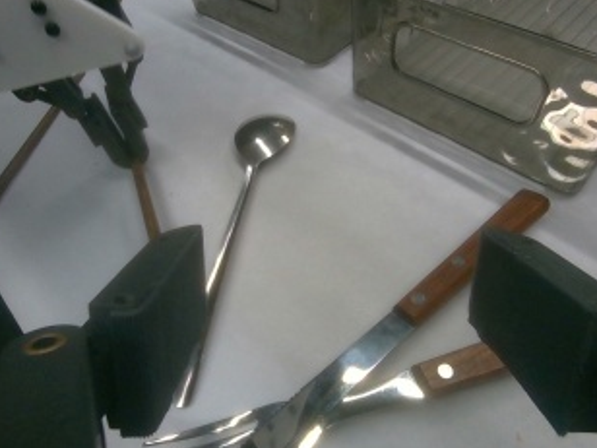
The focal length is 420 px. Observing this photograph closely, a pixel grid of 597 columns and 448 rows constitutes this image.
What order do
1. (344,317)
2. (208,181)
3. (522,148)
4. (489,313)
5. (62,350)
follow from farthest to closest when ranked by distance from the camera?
1. (208,181)
2. (522,148)
3. (344,317)
4. (489,313)
5. (62,350)

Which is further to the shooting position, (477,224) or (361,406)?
(477,224)

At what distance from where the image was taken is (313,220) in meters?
0.225

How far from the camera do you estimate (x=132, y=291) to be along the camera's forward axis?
0.070m

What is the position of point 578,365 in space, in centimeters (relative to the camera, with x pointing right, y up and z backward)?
(4.6, -2.3, -6.9)

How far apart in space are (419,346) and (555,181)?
113mm

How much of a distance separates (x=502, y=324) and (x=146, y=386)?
7.1 centimetres

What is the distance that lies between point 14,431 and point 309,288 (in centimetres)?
15.9

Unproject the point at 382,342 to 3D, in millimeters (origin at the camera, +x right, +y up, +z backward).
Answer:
(35, -49, -175)

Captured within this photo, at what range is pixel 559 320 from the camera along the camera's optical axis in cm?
7.3

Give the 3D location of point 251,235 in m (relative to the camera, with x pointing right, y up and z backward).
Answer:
(-0.025, -0.006, -0.223)

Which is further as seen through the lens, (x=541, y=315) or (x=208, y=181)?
(x=208, y=181)

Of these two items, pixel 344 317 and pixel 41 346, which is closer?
pixel 41 346

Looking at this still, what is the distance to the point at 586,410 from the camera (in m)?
0.071

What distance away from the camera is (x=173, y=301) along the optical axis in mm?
77

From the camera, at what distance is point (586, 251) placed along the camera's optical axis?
0.199 metres

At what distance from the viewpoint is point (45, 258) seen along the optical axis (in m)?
0.227

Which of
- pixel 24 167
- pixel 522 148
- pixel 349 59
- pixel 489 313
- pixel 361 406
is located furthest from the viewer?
pixel 349 59

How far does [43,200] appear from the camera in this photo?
0.252 meters

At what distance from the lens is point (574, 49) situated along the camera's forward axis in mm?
168

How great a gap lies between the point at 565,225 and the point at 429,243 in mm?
68

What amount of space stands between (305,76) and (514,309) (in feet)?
0.822

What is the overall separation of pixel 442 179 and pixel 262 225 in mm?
103
